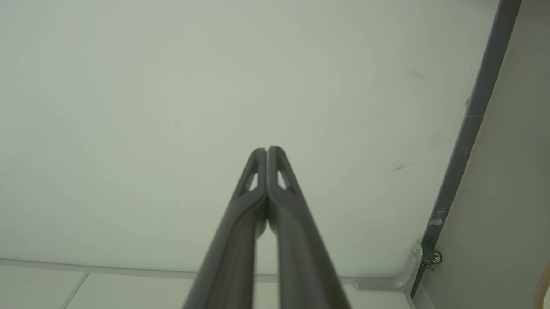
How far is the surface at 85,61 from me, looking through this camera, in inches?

27

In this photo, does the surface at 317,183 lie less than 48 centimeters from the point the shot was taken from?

No

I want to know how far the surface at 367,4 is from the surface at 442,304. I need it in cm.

99

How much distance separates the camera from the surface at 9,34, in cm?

64

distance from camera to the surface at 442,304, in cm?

96

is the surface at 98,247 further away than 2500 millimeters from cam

No

